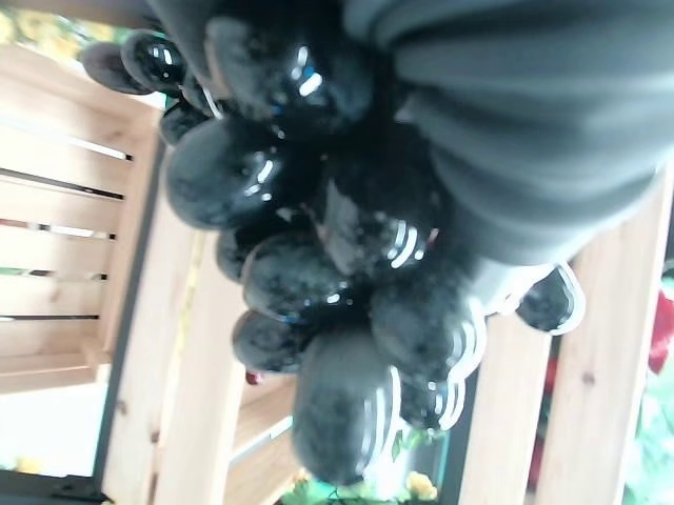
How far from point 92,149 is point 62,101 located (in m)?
0.076

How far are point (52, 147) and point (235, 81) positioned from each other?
0.655 m

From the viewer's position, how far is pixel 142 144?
56.2 centimetres

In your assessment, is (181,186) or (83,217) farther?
(83,217)

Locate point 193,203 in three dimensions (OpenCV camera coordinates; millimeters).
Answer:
(-32, -14, 70)

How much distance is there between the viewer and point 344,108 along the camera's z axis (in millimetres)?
62

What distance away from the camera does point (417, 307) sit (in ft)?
0.215

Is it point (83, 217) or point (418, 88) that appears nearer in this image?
point (418, 88)

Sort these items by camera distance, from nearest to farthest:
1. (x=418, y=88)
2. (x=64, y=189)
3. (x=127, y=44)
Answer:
(x=418, y=88) → (x=127, y=44) → (x=64, y=189)

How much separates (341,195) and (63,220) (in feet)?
2.216

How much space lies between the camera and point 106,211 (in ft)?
1.934

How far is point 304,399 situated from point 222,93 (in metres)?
0.066

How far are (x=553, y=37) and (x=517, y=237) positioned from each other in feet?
0.101

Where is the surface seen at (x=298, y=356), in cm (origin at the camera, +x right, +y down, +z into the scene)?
(-1.2, 2.2, 8.5)

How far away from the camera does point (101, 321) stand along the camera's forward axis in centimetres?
60.7

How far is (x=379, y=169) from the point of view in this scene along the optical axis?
64mm

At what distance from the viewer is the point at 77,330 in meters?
0.581

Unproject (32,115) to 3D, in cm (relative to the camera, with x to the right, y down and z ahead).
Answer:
(-47.0, -23.6, 49.2)

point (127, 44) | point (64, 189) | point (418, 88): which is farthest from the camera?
point (64, 189)

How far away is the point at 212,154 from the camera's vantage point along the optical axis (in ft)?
0.225

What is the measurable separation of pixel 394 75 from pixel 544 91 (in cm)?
2.5

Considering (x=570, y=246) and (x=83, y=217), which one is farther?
(x=83, y=217)

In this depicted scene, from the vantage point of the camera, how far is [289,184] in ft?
0.237
